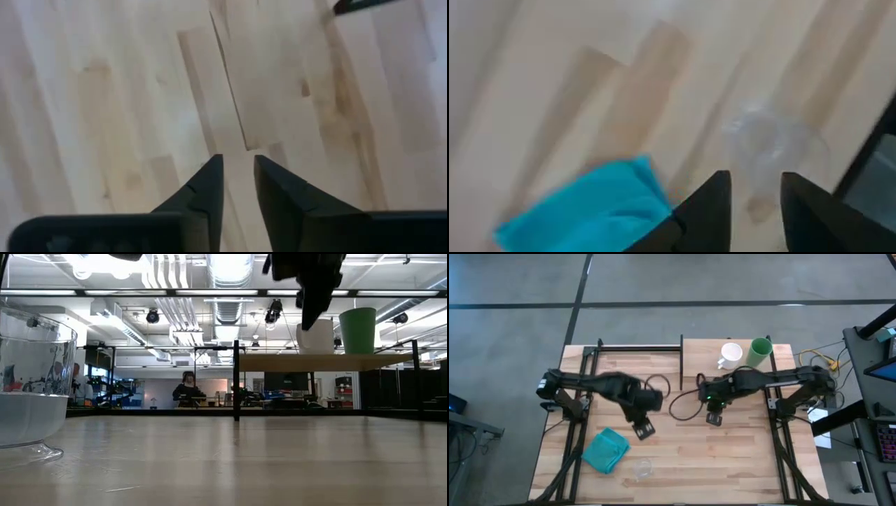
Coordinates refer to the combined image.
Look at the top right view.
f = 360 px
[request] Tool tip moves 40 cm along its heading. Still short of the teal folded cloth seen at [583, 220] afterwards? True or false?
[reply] false
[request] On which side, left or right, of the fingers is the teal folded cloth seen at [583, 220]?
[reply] Left, no doubt.
